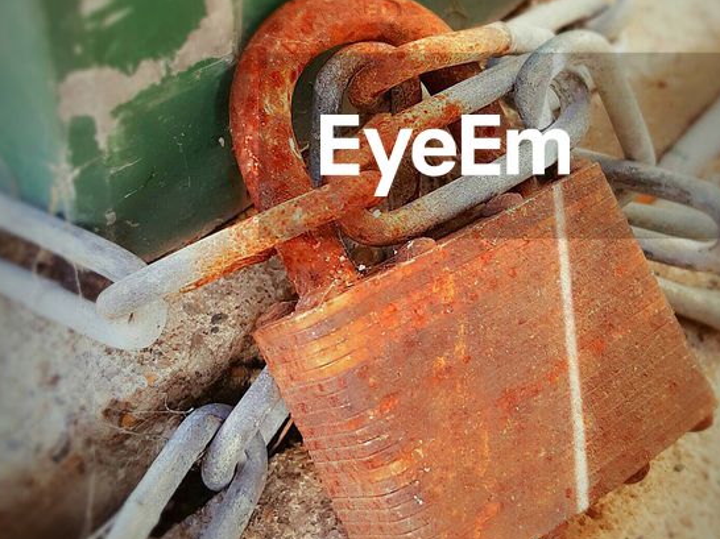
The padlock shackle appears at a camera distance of 19 cm.
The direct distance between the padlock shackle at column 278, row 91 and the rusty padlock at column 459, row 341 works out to 4 cm.
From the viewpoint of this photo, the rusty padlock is 18 cm away.
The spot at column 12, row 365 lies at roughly 18 cm from the camera.
